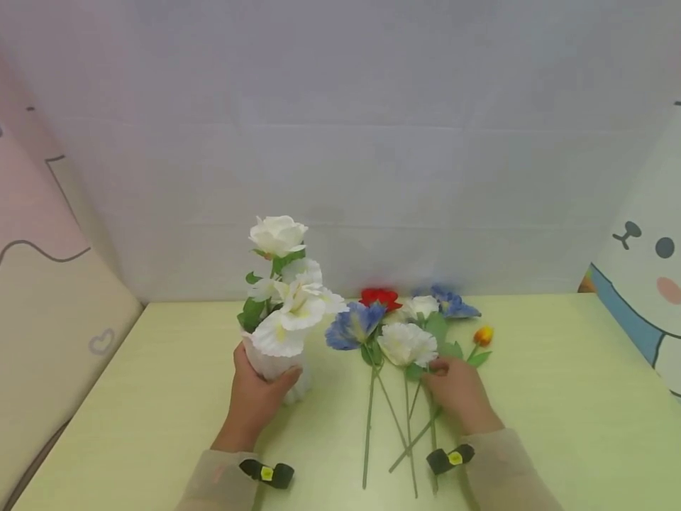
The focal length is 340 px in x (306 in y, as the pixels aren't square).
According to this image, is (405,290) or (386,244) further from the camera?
(405,290)

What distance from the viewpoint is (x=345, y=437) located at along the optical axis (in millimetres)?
522

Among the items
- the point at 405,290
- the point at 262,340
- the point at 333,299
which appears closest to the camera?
the point at 262,340

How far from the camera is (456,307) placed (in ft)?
2.12

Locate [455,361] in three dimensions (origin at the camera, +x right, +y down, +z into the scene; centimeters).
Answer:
(18.3, 18.8, 52.5)

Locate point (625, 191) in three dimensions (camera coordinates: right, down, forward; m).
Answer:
(0.498, -0.124, 0.546)

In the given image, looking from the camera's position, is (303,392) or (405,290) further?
(405,290)

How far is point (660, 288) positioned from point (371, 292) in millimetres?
501

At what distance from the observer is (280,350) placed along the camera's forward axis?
0.41 m

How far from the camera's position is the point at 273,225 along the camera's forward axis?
0.42m

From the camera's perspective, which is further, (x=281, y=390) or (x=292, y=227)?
(x=281, y=390)

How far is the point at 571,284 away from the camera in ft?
2.29

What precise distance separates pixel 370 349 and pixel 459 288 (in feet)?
0.79

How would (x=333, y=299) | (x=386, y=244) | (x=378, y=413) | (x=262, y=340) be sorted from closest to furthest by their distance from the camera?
1. (x=262, y=340)
2. (x=333, y=299)
3. (x=378, y=413)
4. (x=386, y=244)

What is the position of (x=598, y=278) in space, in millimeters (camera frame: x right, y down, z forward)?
(553, 56, 676)

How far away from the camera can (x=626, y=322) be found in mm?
616

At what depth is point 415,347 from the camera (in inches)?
23.30

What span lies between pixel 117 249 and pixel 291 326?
0.49 m

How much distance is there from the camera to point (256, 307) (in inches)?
18.31

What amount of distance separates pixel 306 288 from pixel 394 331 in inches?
10.02

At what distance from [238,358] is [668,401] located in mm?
693

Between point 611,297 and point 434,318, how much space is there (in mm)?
386

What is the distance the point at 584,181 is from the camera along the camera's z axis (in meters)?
0.54
